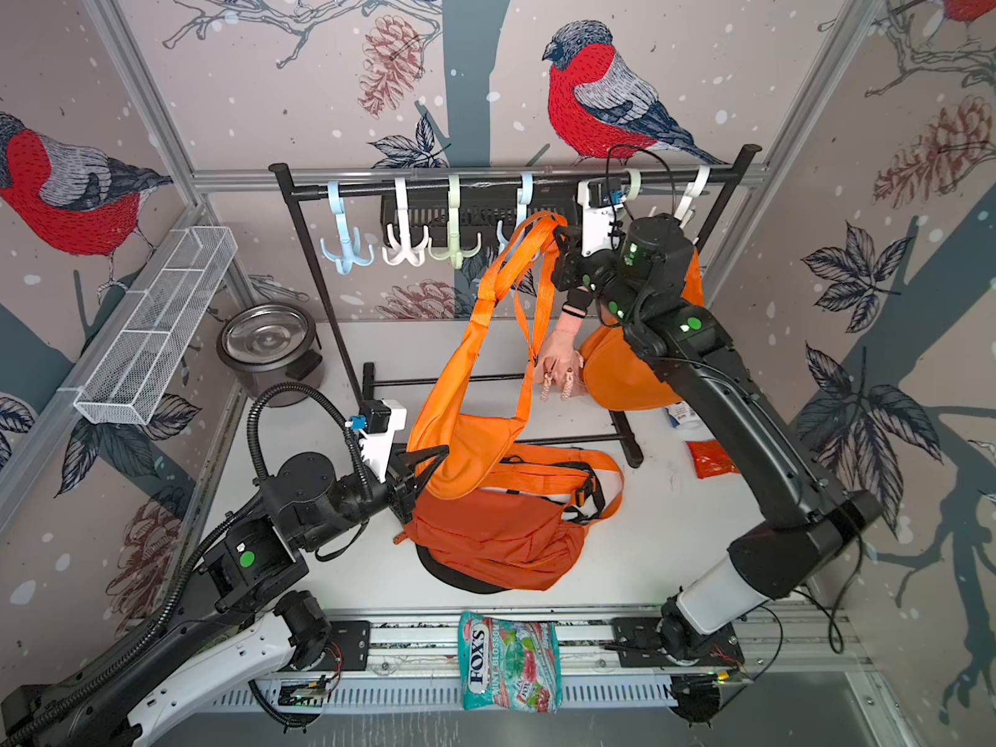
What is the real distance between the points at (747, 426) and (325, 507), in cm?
42.7
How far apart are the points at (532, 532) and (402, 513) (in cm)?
36.9
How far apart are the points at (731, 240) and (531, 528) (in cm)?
81.1
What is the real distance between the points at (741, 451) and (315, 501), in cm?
43.1
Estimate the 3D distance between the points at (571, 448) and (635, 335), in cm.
51.9
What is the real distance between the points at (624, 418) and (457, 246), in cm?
59.6
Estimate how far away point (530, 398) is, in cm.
74.8
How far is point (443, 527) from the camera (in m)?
0.81
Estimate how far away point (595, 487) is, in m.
0.91
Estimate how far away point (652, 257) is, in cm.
47.2
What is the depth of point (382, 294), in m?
1.22
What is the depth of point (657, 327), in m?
0.49
